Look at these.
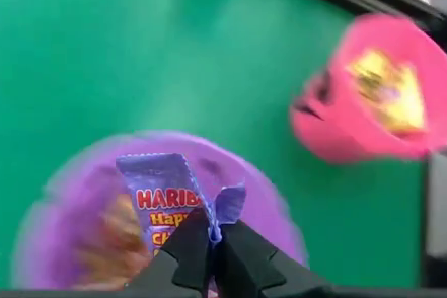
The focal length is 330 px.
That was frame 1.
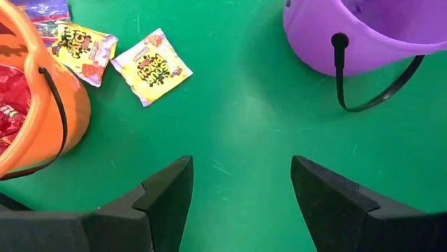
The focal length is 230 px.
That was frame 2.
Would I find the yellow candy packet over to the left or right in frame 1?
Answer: Right.
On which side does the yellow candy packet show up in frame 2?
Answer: Left.
